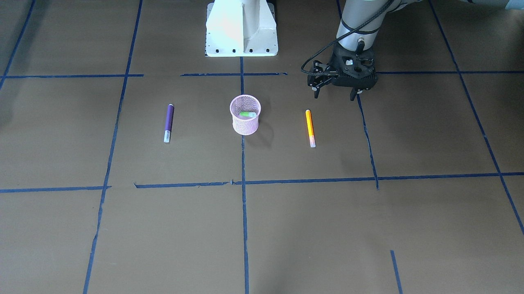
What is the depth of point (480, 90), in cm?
101.8
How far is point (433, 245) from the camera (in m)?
0.784
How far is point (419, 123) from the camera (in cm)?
94.8
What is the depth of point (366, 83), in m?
0.547
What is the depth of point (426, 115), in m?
0.965
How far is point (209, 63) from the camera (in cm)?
101.1
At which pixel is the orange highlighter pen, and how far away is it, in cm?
(311, 130), 91.4 cm
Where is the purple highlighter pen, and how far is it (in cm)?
(170, 110), 91.7 cm
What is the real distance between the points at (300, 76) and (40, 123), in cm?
85.8
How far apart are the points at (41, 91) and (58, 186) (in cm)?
35.1
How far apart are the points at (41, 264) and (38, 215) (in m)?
0.135
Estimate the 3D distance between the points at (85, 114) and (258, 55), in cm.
61.2
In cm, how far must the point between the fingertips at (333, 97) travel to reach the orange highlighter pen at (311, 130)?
20.2
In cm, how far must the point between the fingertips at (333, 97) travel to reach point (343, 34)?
20.3
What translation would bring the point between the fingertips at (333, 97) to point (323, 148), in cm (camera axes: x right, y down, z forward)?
0.9, 13.0, 16.2
